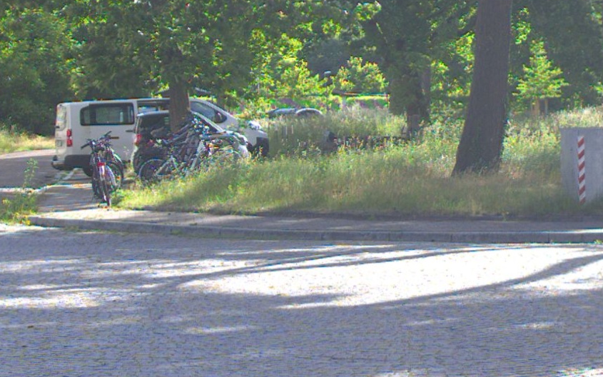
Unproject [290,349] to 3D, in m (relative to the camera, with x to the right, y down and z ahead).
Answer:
(-0.06, 0.98, 15.06)

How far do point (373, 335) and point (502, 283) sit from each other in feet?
13.3

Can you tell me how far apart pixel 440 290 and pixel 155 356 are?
493cm

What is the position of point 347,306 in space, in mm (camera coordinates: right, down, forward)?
(339, 867, 18083)

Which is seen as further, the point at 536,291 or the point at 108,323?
the point at 536,291

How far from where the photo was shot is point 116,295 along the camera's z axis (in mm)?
19592

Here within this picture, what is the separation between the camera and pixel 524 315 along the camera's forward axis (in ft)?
56.4

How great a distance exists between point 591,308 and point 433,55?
169 feet

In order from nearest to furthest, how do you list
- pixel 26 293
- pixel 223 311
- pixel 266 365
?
pixel 266 365
pixel 223 311
pixel 26 293

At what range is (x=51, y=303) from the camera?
19.0 m

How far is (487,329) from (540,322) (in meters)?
0.52

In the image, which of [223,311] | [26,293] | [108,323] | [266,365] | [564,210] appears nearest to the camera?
[266,365]

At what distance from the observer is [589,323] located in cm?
1656

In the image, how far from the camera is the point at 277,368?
1399 cm

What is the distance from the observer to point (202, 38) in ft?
160

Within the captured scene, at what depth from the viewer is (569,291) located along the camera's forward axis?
1896 centimetres

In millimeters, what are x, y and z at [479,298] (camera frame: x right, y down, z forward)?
(1368, 837, 18781)

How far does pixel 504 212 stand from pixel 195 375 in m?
16.6

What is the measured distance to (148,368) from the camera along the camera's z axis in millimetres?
13932

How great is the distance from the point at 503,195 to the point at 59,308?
13.2 m

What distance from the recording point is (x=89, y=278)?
21334 millimetres

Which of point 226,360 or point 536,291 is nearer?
point 226,360

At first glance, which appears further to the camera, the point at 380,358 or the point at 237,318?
the point at 237,318
